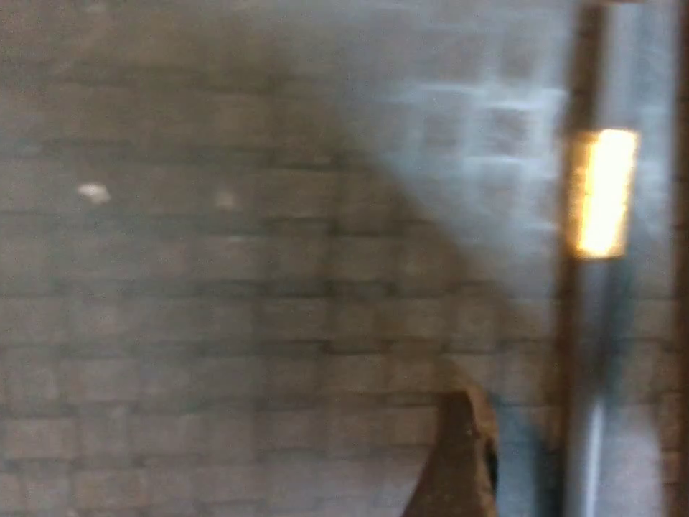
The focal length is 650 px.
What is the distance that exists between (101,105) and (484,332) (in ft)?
0.224

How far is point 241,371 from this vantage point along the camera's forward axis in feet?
0.353

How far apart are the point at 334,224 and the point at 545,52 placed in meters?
0.041

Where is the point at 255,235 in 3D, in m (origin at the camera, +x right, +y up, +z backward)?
(-0.013, 0.003, -0.100)

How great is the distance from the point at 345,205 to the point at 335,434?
40 mm

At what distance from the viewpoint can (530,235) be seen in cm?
10.4

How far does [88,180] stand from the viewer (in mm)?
99

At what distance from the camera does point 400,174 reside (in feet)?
0.327

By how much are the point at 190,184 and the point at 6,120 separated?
1.03 inches

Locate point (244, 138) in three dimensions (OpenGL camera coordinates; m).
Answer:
(-0.014, 0.017, -0.096)

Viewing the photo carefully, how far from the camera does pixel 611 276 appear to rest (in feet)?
0.350

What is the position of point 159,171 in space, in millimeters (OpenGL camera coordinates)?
(-27, 13, -98)

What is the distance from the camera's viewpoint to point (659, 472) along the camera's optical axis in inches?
4.64

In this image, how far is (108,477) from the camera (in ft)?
0.370

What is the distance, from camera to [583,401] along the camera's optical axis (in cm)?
11.1

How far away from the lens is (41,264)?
10.2 cm

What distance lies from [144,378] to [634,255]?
0.273 feet
